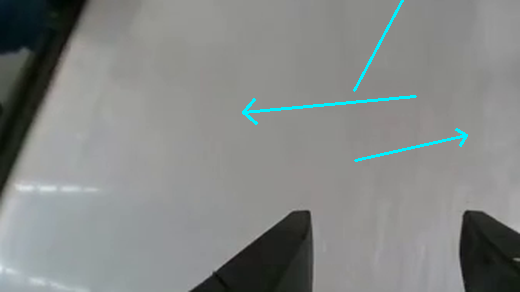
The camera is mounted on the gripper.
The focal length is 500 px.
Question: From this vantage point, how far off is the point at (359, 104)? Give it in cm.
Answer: 24.1

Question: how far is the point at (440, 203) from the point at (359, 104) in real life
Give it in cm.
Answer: 6.4

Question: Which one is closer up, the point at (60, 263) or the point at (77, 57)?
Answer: point at (60, 263)

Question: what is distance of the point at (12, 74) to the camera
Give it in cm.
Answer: 30.1

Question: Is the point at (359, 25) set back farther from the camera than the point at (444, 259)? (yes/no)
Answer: Yes

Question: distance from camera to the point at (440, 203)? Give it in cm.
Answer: 21.2

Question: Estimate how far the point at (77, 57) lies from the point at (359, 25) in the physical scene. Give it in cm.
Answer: 15.8

